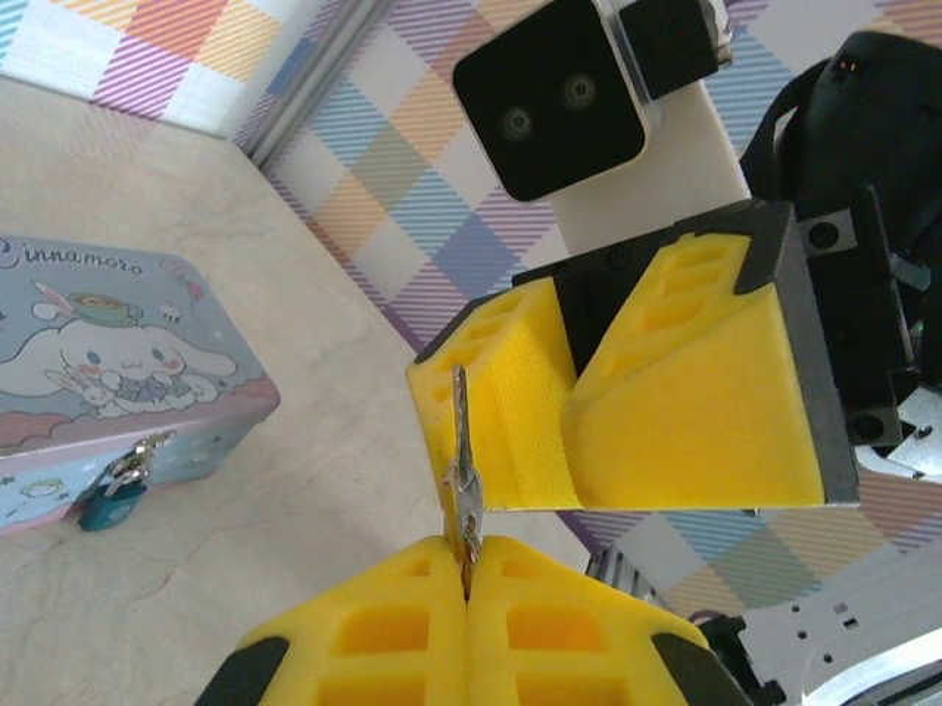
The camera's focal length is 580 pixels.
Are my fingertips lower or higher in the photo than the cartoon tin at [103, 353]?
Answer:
lower
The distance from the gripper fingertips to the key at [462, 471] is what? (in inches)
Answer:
0.7 in
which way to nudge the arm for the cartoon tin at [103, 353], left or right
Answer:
left
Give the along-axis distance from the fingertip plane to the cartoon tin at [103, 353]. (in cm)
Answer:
18.4 cm
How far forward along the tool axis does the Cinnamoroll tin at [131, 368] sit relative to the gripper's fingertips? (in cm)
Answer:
18.7 cm
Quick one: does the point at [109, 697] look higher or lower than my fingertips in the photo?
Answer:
lower
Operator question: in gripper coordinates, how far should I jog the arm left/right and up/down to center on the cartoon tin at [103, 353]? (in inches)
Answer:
left by 6.9 in, down by 2.0 in
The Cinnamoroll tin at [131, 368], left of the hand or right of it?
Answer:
left
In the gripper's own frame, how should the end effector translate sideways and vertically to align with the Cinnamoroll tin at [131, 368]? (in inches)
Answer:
left by 6.5 in, down by 2.3 in
